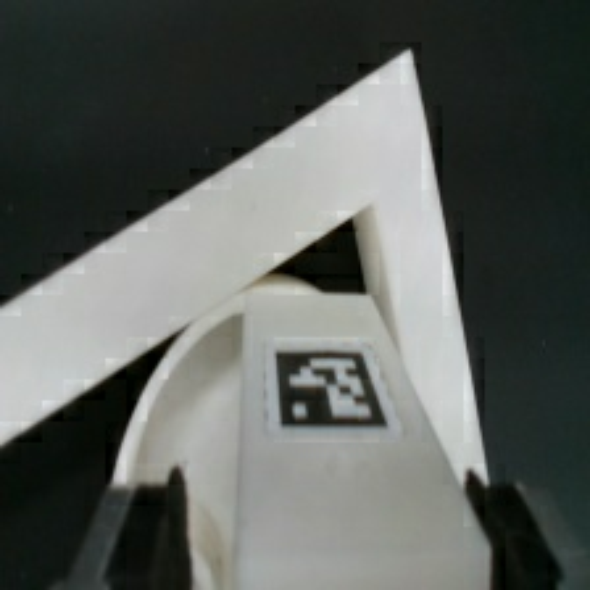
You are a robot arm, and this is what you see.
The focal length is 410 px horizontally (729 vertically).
Estimate depth: the point at (251, 106). In centimetres, please. No need to be exact.
Answer: The camera is 15 cm from the point at (251, 106).
Compute the depth of the point at (161, 420) in camera coordinates. In centimetres, please. No need to be exact.
Answer: I'd estimate 14 cm.
How far away from the viewer does the point at (354, 156) sit? In centimetres, please. No need to be exact.
Answer: It's 12 cm away.
Give the depth of the point at (11, 159) relative to the camera. In centimetres, please. No need to be exact.
Answer: Roughly 14 cm from the viewpoint.
what depth is the point at (90, 338) at
In centimetres, please. No need to be exact.
Answer: Approximately 12 cm.
